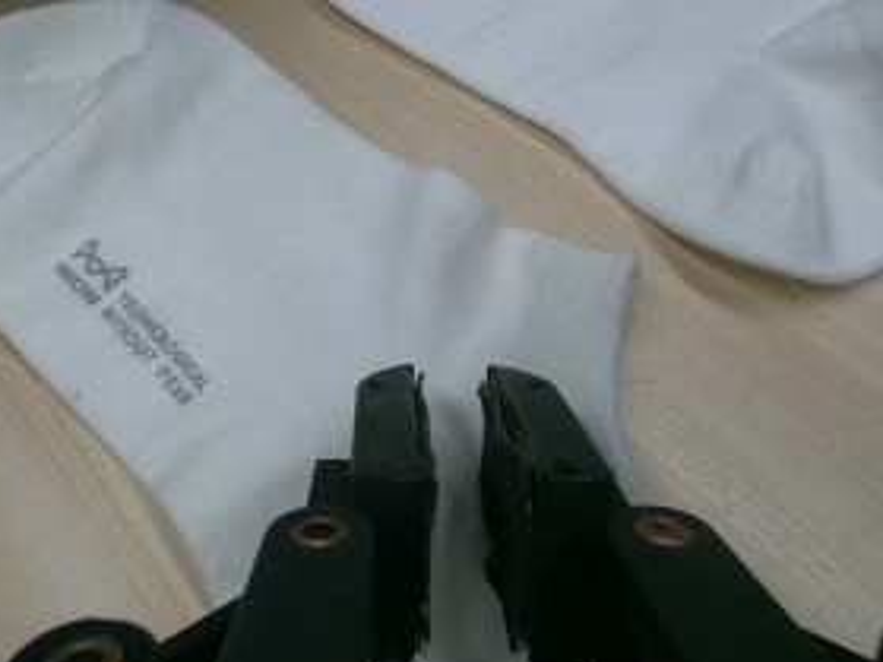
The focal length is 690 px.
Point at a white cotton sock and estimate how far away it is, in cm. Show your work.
Pixel: (207, 258)
Endpoints: (150, 486), (439, 167)
Span in pixels = √((439 − 150)² + (486 − 167)²) = 430 px
Real span ≈ 8.3 cm
Distance from the camera = focal length × real span / span in pixels = 690 × 8.3 / 430 = 13.3 cm
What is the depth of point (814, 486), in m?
0.110
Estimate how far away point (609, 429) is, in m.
0.116
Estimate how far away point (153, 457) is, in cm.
12.4
